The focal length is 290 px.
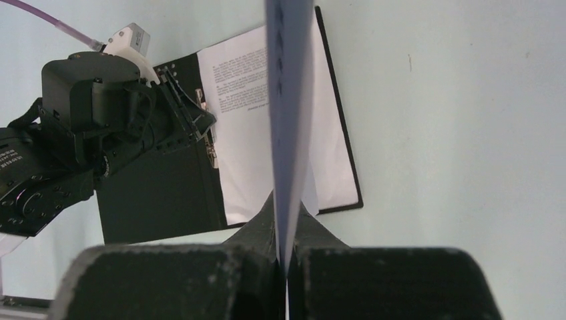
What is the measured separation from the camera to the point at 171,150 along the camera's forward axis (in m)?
0.394

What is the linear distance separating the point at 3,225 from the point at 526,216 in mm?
550

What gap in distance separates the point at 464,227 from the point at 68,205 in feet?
1.512

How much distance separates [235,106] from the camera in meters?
0.473

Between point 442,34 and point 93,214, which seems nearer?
point 442,34

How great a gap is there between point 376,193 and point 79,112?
1.198 feet

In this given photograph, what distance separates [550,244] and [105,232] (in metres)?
0.713

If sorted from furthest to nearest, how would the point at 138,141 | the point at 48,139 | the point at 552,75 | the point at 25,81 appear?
the point at 25,81, the point at 552,75, the point at 138,141, the point at 48,139

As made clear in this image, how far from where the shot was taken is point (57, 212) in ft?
0.819

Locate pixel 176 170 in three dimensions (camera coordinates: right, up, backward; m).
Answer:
(-0.192, -0.016, -0.505)

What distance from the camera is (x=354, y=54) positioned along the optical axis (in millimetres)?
422

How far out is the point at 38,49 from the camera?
59.2cm

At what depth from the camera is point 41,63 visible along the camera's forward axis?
0.589 metres

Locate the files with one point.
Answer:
[291, 100]

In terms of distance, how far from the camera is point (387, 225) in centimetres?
41.4

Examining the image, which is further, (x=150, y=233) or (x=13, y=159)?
(x=150, y=233)

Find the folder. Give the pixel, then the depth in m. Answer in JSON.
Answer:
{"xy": [160, 200], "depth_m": 0.515}

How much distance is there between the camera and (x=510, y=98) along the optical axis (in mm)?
371

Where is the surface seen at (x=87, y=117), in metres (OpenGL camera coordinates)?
(-0.171, 0.038, -0.246)
